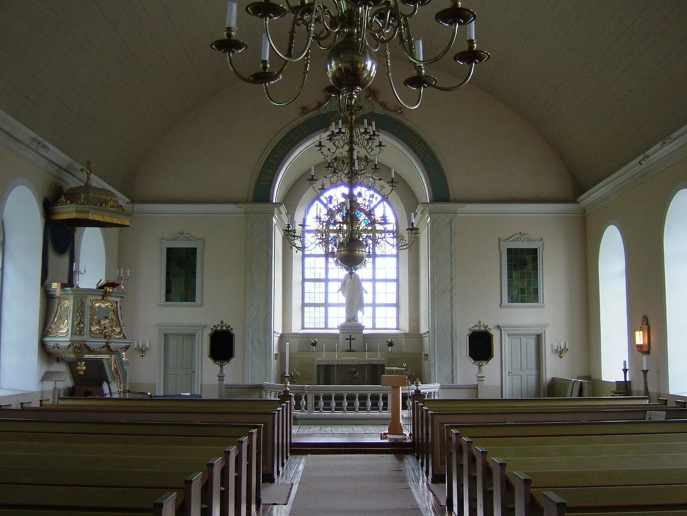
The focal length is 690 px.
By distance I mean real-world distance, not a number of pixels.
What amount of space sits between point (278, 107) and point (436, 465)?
9549mm

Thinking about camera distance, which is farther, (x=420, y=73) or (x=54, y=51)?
(x=54, y=51)

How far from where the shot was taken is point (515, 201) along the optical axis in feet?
46.8

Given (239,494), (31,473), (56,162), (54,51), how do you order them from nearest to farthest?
(31,473), (239,494), (54,51), (56,162)

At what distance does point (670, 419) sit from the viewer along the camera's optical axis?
6.14 metres

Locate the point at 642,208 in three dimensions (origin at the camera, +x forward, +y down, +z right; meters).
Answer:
(11.38, -0.83, 4.96)

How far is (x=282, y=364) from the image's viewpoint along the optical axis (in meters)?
17.0

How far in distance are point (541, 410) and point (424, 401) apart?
1.61 metres

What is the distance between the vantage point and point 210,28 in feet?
39.1

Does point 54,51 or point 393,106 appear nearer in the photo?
point 54,51

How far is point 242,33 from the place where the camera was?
12.6m

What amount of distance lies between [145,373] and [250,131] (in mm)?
5417

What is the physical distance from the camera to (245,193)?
565 inches

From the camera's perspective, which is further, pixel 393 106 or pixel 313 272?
pixel 313 272

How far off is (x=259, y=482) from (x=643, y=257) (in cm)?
799

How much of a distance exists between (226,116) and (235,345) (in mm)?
4835

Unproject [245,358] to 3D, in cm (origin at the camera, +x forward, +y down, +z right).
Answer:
(1377, 202, -198)

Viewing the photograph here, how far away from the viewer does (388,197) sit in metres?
18.3

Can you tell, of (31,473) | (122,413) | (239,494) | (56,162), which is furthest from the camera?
(56,162)

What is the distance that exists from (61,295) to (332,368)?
7.30 metres

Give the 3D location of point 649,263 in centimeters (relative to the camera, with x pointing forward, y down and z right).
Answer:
(1098, 9, 491)

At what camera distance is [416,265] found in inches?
703

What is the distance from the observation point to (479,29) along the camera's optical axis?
39.5ft
